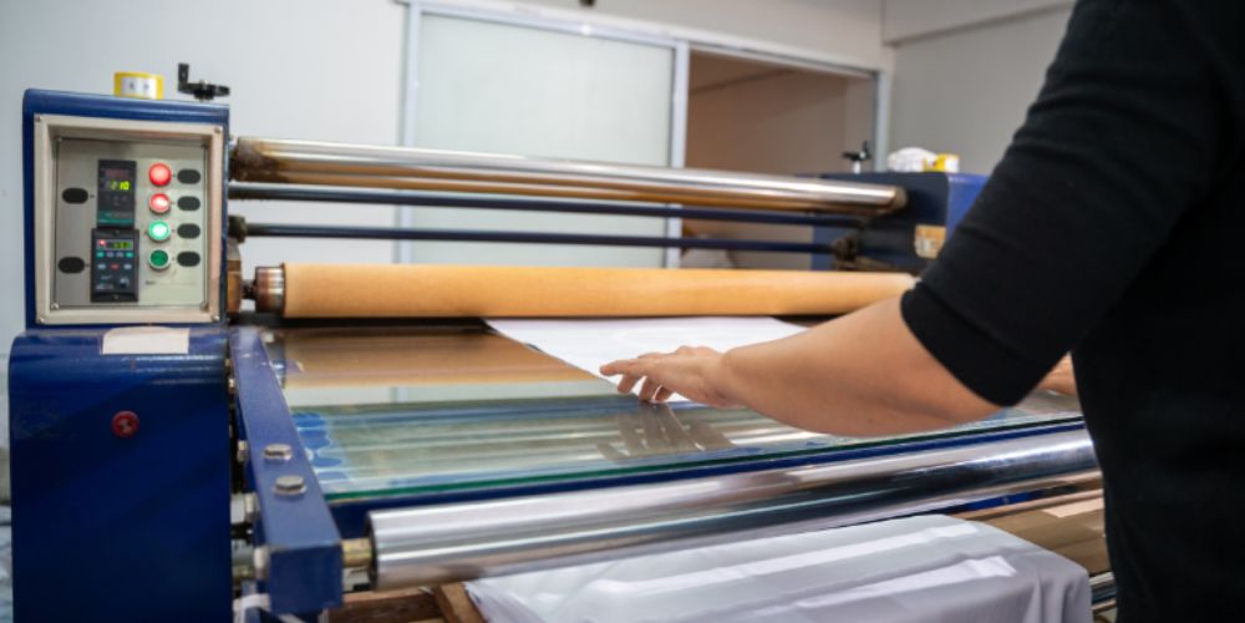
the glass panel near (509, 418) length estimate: 1.1 m
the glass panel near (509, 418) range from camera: 1.9 m
